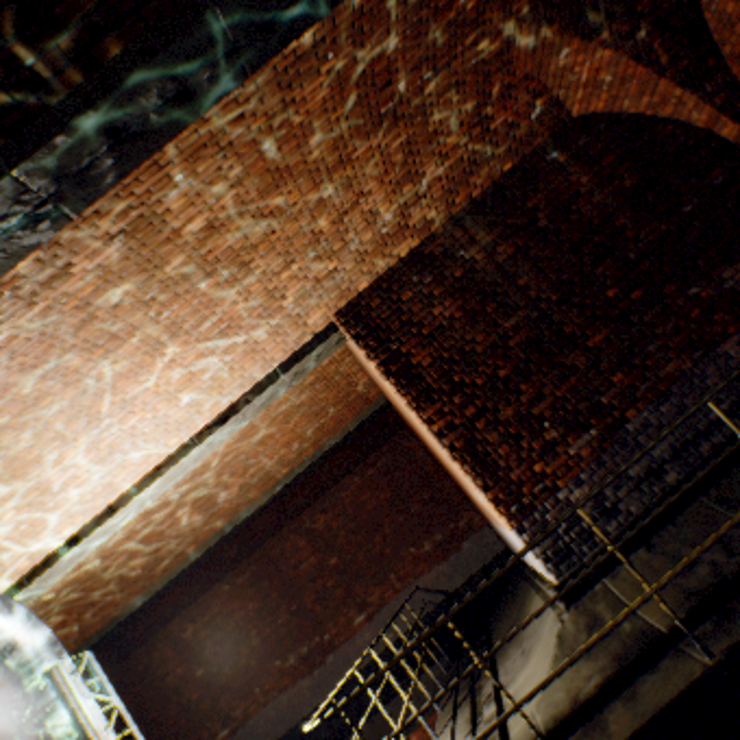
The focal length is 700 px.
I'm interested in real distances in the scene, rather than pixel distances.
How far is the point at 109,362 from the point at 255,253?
1.65 meters

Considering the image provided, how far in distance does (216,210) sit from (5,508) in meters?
3.94

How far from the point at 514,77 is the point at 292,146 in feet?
9.32

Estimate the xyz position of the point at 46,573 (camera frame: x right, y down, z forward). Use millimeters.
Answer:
(-3761, 2360, 8096)

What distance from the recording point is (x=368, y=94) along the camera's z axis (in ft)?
18.3

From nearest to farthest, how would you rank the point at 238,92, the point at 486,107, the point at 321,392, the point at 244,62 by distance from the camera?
the point at 244,62
the point at 238,92
the point at 486,107
the point at 321,392

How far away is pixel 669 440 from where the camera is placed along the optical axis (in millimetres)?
7296

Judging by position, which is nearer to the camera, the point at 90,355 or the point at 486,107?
the point at 90,355

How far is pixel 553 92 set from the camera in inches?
299

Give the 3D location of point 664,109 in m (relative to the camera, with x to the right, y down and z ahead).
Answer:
(3.34, -2.95, 7.88)

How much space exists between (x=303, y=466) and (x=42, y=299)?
28.2ft

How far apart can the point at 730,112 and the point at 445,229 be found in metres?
3.29

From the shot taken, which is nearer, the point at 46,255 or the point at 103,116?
the point at 103,116

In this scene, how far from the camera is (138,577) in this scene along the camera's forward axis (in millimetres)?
12328

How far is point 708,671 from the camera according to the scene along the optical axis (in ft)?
15.6

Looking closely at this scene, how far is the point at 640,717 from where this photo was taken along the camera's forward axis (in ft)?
15.9

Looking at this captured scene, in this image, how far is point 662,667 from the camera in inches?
210

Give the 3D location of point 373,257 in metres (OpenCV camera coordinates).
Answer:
(0.04, -1.26, 7.78)

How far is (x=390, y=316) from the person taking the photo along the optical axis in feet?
26.2

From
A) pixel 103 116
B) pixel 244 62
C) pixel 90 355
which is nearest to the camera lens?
pixel 103 116

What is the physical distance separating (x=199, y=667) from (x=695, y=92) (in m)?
16.1

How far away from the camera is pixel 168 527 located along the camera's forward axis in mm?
11651
